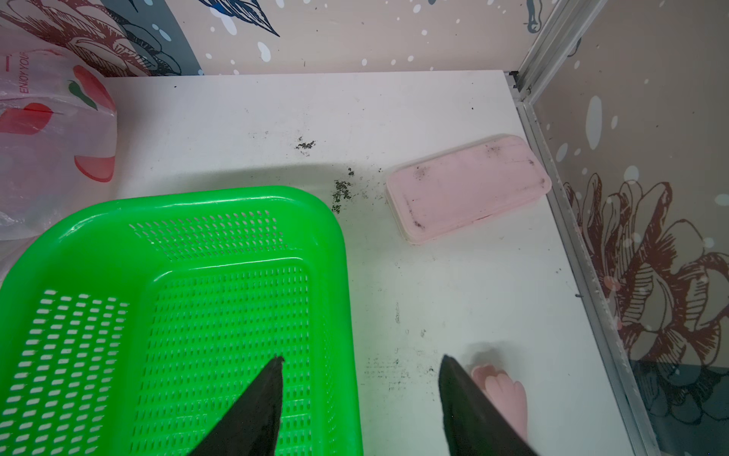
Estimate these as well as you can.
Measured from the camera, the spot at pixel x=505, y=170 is 32.7 cm away.
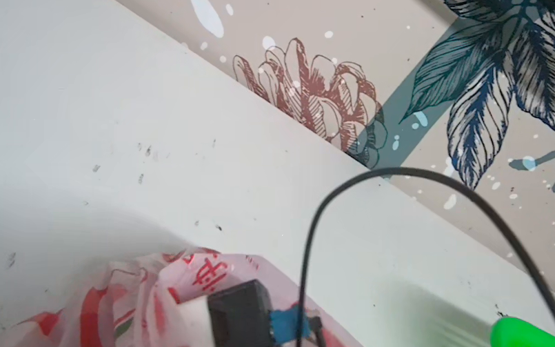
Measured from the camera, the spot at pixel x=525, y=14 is 60.0 cm away.
